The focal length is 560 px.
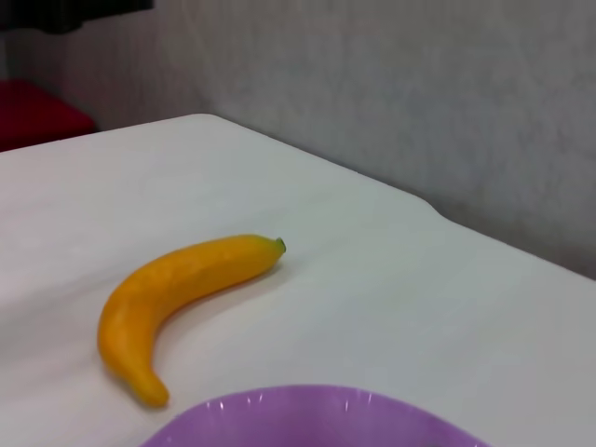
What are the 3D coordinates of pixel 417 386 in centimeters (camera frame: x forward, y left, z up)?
(37.3, -7.5, -10.6)

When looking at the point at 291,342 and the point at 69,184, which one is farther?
the point at 69,184

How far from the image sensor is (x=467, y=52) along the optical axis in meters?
0.565

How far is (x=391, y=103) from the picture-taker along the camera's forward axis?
645 millimetres

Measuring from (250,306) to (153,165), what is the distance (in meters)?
0.301

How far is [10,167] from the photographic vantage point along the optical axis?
0.628 m

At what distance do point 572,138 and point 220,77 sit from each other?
50.7 cm

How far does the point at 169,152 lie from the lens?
0.708 meters

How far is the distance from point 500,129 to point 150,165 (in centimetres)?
39.0

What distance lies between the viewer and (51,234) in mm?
507

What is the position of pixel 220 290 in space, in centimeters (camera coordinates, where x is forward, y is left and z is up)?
(44.4, 6.6, -5.2)

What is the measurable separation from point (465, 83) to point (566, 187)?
0.143 meters

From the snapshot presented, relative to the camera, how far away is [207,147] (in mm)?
733

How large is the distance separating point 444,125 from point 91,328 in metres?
0.406

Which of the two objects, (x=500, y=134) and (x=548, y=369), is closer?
(x=548, y=369)

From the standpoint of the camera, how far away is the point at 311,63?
70.8cm

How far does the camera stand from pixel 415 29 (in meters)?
0.596

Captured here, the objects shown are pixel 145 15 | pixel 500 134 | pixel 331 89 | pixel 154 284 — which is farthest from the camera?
pixel 145 15

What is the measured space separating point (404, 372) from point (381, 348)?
0.026m

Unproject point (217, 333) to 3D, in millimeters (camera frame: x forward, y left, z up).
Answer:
(402, 61, -78)

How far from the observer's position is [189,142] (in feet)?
2.447

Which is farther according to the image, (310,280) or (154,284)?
(310,280)

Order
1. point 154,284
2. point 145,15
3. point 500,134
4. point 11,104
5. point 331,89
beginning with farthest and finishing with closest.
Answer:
point 11,104
point 145,15
point 331,89
point 500,134
point 154,284
